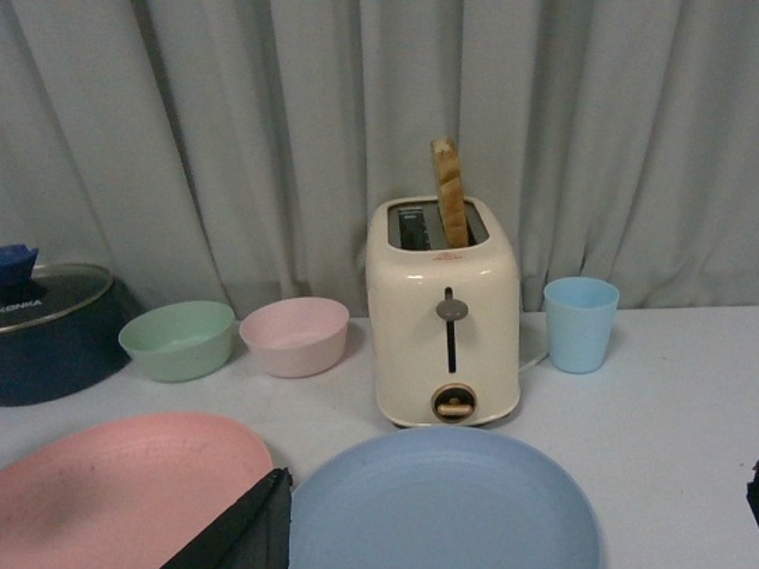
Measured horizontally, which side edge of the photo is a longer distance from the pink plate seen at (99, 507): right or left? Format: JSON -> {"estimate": "right"}
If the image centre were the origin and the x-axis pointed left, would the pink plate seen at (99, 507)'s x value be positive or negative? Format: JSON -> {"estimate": "positive"}
